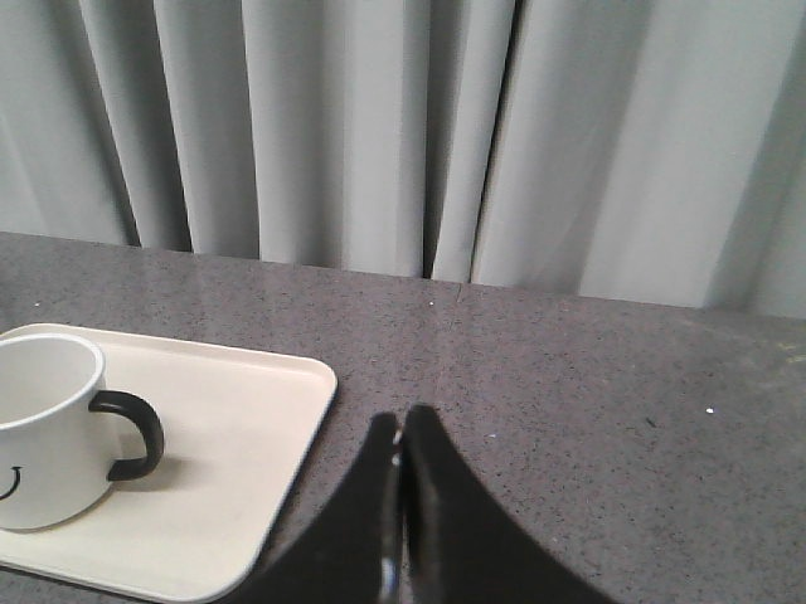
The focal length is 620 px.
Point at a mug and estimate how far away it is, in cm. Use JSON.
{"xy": [59, 441], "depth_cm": 35.2}
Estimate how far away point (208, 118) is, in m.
0.653
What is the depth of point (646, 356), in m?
0.556
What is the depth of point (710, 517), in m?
0.401
